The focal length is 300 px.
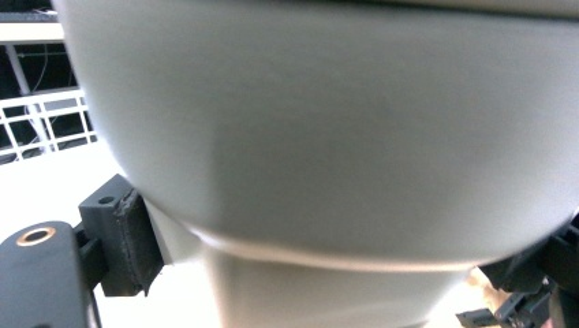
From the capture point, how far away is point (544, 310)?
1.123 feet

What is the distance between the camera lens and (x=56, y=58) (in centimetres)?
166.6

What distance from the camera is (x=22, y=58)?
56.81 inches

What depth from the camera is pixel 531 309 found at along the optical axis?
339 mm

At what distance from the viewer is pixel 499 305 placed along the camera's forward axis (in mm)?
354

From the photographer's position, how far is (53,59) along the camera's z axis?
1.659 meters

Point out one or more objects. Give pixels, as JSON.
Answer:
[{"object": "jar wall", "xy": [328, 137]}]
